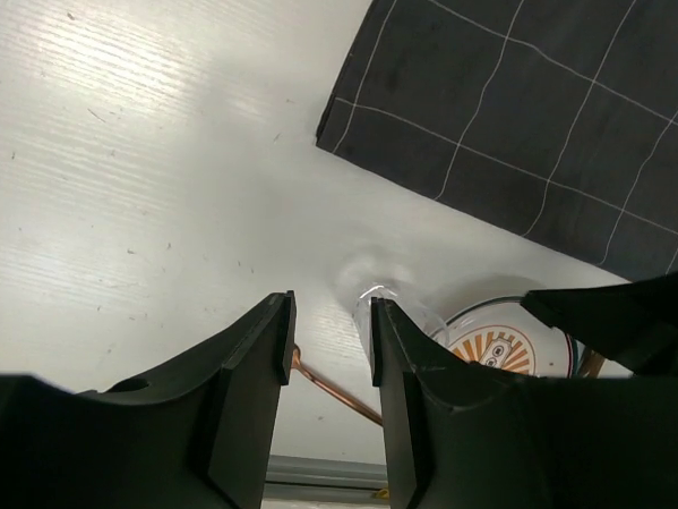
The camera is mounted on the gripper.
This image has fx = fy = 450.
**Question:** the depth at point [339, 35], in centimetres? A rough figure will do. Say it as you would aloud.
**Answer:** Thirty-one centimetres.

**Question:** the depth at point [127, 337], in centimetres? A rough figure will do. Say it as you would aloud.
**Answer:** Thirty-three centimetres.

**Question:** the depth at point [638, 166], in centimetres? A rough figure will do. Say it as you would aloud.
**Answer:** Forty-one centimetres.

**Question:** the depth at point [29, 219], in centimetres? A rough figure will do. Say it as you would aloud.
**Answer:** Twenty-nine centimetres.

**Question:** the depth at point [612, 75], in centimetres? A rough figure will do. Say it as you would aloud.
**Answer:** Thirty-seven centimetres.

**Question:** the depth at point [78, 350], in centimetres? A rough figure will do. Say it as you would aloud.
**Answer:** Thirty-three centimetres.

